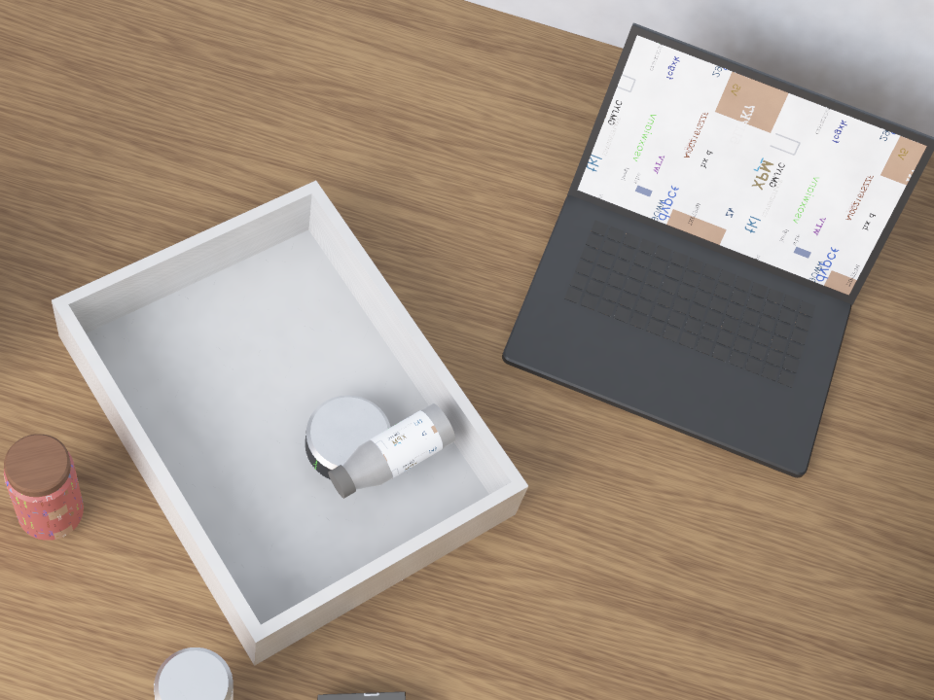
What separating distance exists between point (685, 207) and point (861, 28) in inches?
11.35

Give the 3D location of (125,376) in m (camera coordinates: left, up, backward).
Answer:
(0.346, -0.027, -1.502)

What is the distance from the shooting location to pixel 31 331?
151.4 cm

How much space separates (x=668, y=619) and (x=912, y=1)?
724 millimetres

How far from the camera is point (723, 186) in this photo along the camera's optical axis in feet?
5.331

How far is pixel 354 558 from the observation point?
1447 millimetres

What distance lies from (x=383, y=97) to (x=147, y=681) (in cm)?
71.9

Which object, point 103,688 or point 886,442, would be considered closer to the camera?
point 103,688

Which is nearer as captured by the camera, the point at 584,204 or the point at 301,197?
the point at 301,197

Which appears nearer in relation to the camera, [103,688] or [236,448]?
[103,688]

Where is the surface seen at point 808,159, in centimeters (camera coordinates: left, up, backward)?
(-36.6, 20.4, -158.8)

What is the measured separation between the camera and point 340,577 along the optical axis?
1437 millimetres

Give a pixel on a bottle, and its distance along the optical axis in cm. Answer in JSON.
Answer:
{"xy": [394, 451], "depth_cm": 142.2}

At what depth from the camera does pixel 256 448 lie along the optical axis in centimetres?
148.6

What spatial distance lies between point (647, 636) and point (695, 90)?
1.887 ft

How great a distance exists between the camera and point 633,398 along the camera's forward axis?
1564mm

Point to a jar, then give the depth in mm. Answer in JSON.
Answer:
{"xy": [43, 486], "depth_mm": 1312}

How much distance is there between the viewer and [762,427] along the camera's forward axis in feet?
5.148

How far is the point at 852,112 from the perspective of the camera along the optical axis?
1552 millimetres
